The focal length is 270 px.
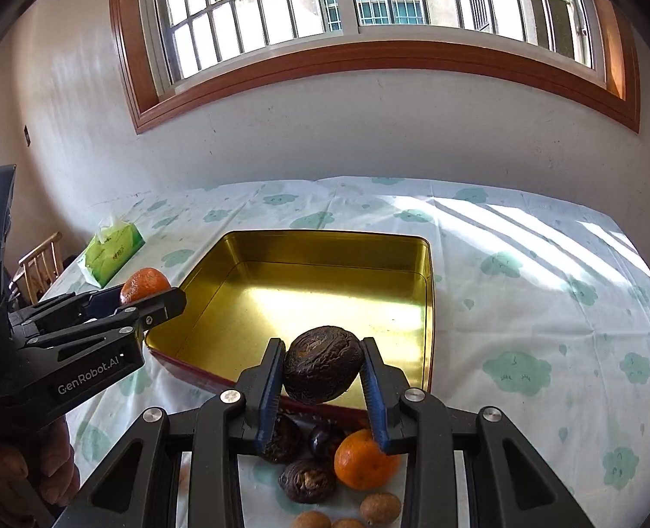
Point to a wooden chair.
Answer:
(42, 260)

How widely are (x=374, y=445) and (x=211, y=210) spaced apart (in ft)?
1.651

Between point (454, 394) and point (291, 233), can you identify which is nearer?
point (454, 394)

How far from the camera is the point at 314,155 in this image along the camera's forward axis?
62.1cm

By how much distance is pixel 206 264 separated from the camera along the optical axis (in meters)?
0.282

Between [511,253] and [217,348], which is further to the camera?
[511,253]

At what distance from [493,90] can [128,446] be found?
672mm

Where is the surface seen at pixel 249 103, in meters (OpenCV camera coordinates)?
(-0.190, -0.414, 0.572)

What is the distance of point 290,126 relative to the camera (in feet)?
1.935

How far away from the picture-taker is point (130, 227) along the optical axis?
0.407 metres

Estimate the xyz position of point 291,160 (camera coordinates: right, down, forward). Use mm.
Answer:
(-86, -268, 648)

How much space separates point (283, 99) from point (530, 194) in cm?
57.3

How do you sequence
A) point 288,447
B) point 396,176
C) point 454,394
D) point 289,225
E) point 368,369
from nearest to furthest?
point 368,369
point 288,447
point 454,394
point 289,225
point 396,176

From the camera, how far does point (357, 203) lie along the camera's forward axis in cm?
42.2

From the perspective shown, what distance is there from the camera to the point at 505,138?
1.435ft

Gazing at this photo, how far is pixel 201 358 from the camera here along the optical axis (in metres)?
0.228

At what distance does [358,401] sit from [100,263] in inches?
18.42

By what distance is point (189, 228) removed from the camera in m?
0.455

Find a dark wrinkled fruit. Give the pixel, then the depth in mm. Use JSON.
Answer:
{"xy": [323, 364], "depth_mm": 97}
